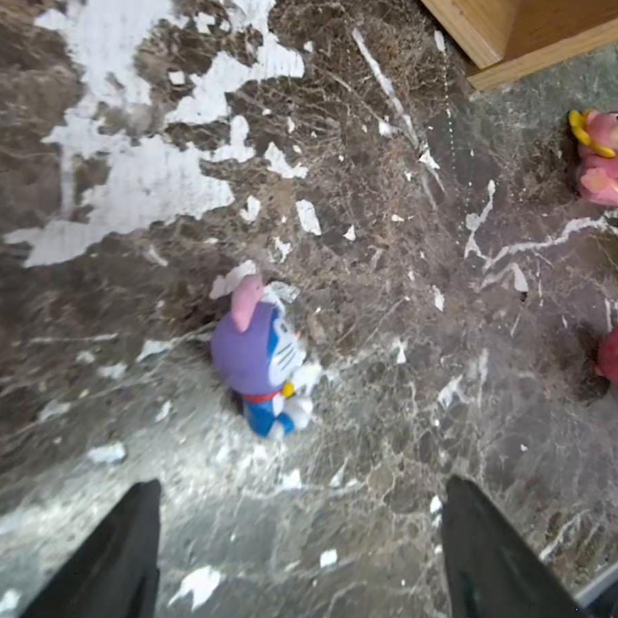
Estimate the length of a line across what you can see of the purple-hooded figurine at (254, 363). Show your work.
True span ≈ 2.6 cm
Edges: (226, 381), (297, 339)
Span in the image = √((297 − 226)² + (381 − 339)²) = 82 px
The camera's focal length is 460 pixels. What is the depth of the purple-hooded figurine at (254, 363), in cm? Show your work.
Depth = focal length × true span / span in the image = 460 × 2.6 / 82 = 14.6 cm
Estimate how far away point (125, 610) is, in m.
0.072
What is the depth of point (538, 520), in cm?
27.1
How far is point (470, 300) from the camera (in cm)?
24.1
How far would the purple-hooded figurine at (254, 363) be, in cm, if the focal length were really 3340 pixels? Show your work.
Depth = focal length × true span / span in the image = 3340 × 2.6 / 82 = 105.9 cm
